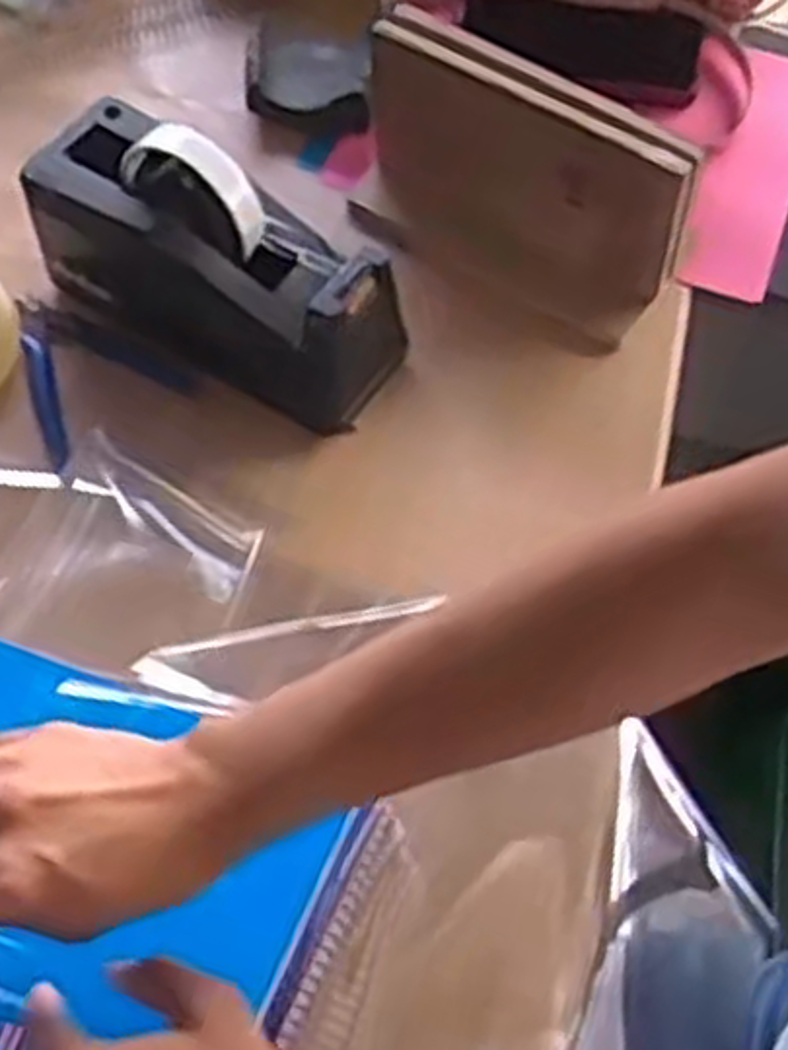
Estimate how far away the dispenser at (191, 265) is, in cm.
73.3
